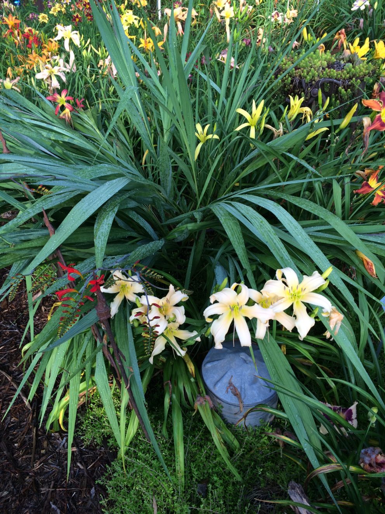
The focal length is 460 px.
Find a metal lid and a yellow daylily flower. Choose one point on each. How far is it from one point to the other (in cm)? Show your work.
Metal lid: pixel (236, 375), depth ≈ 140.7 cm
Yellow daylily flower: pixel (251, 117), depth ≈ 152.8 cm
Difference across the image ≈ 81.5 cm
Depth difference = 152.8 - 140.7 = 12.1 cm
Distance = √(difference across the image² + depth difference²) = √(81.5² + 12.1²) = 82.4 cm
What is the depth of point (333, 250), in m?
1.459
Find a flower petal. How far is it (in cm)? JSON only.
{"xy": [302, 319], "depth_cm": 108.9}
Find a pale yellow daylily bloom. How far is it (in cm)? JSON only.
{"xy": [297, 297], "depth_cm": 109.8}
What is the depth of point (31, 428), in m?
1.612
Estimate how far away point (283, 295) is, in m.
1.095
